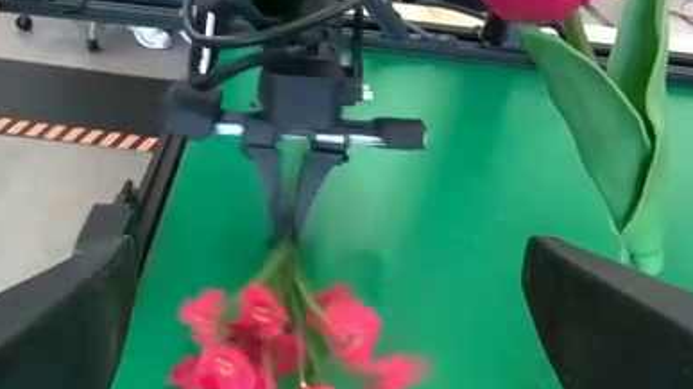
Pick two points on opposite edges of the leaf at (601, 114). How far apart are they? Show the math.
Actual size ≈ 1.6 cm
Opposite edges: (571, 130), (627, 102)
Size in pixels = √((627 − 571)² + (130 − 102)²) = 63 px
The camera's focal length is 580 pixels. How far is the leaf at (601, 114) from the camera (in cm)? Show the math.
Distance = focal length × actual size / size in pixels = 580 × 1.6 / 63 = 14.7 cm
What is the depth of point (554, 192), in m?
0.531
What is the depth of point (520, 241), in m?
0.474
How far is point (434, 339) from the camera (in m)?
0.386
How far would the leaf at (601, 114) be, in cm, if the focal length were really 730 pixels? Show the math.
Distance = focal length × actual size / size in pixels = 730 × 1.6 / 63 = 18.5 cm
